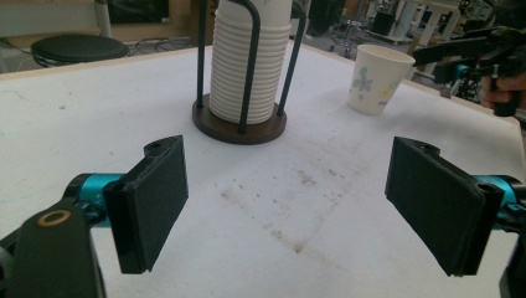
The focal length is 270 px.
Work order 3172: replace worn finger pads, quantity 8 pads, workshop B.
Question: More than 4 inches wide: is that true of the cup at pixel x=378, y=78? Answer yes or no.
Answer: no

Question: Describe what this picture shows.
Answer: A gripper with two black pads is open over a smudged white table, with a stack of paper cups in a holder and a single patterned cup beyond it, and another robotic arm or gripper at the right.

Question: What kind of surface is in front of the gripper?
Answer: It is a white tabletop with some dark smudges and marks on it.

Question: Give me the longest visible dimension of the cup at pixel x=378, y=78. (Unit: inches)
Answer: ~3.8 inches

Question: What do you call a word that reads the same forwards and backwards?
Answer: It is called a palindrome.

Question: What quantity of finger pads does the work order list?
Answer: The work order lists 8 pads.

Question: Give me the depth of the cup at pixel x=378, y=78. (Unit: inches)
Answer: ~13.7 inches

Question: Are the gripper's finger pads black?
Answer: Yes, they are black.

